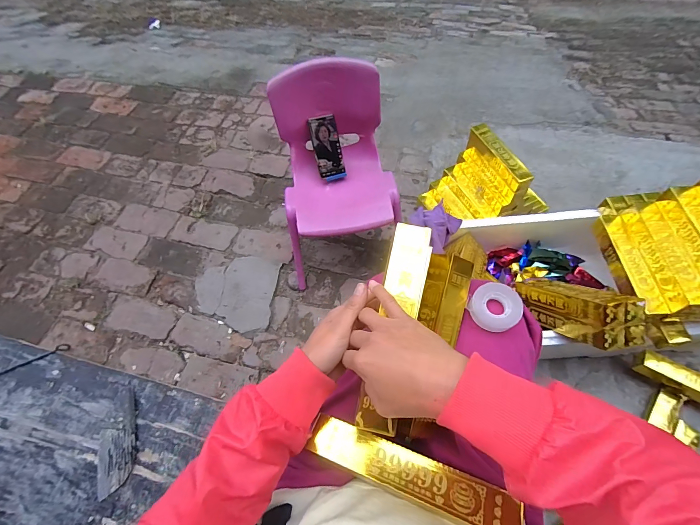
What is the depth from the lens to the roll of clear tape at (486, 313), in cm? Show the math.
Opposite edges: (466, 306), (524, 306)
True size across the line of sight ≈ 7.5 cm
Size in pixels = 524 - 466 = 58 px
Focal length ≈ 320 px
Depth = focal length * true size / size in pixels = 320 * 7.5 / 58 = 41.4 cm
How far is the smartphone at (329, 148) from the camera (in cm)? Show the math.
Opposite edges: (320, 117), (332, 181)
True size across the line of sight ≈ 17.9 cm
Size in pixels = sqrt((332 - 320)^2 + (181 - 117)^2) = 65 px
Depth = focal length * true size / size in pixels = 320 * 17.9 / 65 = 88.1 cm
